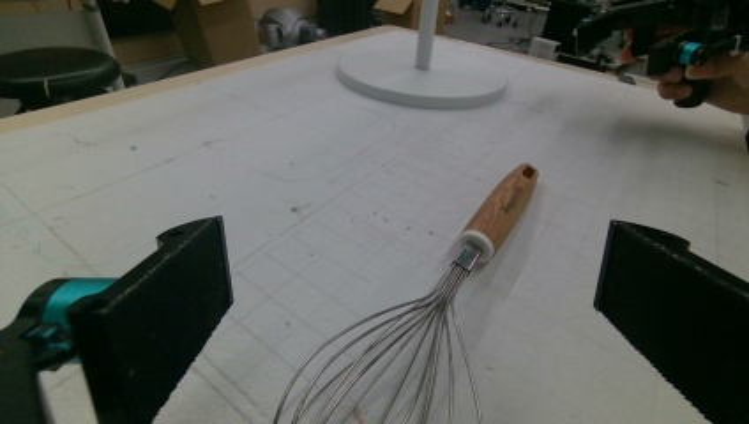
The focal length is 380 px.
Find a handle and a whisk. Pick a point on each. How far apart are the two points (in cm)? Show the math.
Handle: pixel (491, 221), depth ~ 21.5 cm
Whisk: pixel (380, 378), depth ~ 16.2 cm
Offset in the image plane ~ 9.1 cm
Depth offset = 21.5 - 16.2 = 5.3 cm
Distance = sqrt(offset in the image plane**2 + depth offset**2) = sqrt(9.1**2 + 5.3**2) = 10.5 cm
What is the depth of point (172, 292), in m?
0.070
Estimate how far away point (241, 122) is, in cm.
34.7
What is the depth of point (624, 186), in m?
0.303
